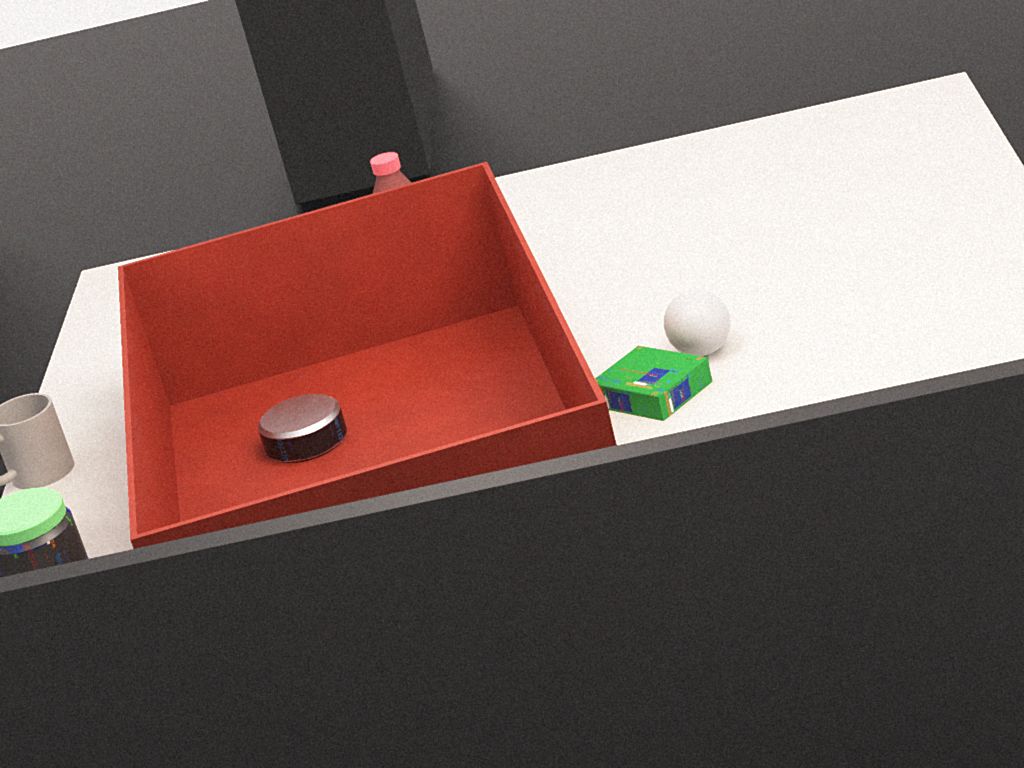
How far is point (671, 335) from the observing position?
223.4 cm

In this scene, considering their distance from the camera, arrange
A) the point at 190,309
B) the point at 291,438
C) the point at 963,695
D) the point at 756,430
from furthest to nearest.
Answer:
the point at 190,309
the point at 291,438
the point at 963,695
the point at 756,430

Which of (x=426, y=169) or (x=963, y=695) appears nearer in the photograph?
(x=963, y=695)

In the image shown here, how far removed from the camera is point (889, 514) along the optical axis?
1.467 m

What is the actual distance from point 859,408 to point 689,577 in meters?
0.160

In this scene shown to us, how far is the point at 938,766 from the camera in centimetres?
155.8

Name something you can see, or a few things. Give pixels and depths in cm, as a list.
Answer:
- box (653, 382): 217.0 cm
- ball (697, 322): 221.6 cm

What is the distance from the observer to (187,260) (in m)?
2.367

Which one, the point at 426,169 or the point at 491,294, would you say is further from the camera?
the point at 426,169

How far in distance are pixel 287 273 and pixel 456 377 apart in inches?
8.59

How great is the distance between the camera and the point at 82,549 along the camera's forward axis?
80.13 inches

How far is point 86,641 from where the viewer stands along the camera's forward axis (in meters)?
1.495

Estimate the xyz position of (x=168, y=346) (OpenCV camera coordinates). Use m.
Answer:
(-0.363, -0.040, 2.403)

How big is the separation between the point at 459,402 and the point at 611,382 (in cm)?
17.6

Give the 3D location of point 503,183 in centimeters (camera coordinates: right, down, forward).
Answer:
(-1.0, -24.6, 278.4)

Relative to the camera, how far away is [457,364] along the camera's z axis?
2.360 metres

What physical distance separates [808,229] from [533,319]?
1.176 feet

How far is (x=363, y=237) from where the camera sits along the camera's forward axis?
2.390 m
